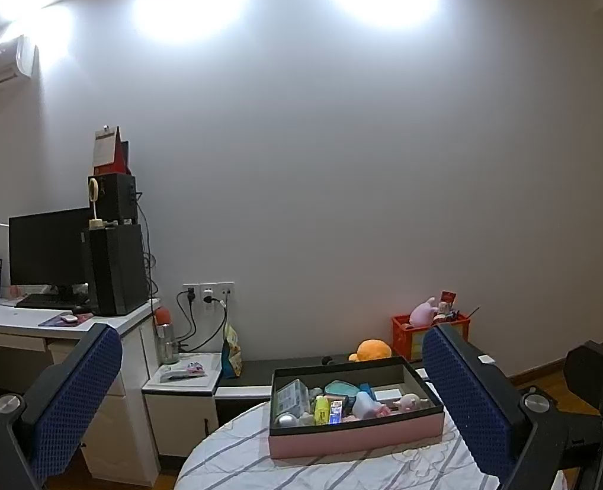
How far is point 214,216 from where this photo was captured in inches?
64.92

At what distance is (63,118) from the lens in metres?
1.585

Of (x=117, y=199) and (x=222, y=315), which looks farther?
(x=222, y=315)

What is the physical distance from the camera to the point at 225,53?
1.600 metres

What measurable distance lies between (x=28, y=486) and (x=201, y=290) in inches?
65.95

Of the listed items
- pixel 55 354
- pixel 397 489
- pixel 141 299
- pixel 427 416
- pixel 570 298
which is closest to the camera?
pixel 397 489

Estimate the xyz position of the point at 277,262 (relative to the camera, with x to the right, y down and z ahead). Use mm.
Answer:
(-110, 79, 1676)

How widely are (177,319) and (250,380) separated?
0.480m

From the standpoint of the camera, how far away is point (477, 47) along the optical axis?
165.2 centimetres

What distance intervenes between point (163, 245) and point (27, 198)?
904mm

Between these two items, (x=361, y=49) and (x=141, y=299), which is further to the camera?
(x=361, y=49)

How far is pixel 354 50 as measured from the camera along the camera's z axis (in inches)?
64.02

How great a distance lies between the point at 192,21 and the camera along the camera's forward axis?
1.581 meters

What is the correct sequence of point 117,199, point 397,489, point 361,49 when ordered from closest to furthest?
point 397,489 → point 117,199 → point 361,49

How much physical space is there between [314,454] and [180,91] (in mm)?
1654

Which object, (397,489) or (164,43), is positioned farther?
(164,43)

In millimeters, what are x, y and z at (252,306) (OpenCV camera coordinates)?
(-229, 290, 1685)

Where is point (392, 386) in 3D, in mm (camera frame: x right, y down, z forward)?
(197, 301, 720)

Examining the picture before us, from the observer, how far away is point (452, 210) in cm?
170.3

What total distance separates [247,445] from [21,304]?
5.113 ft

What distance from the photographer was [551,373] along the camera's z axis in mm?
1780

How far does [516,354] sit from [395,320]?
0.857 meters

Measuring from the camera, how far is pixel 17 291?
1585 mm
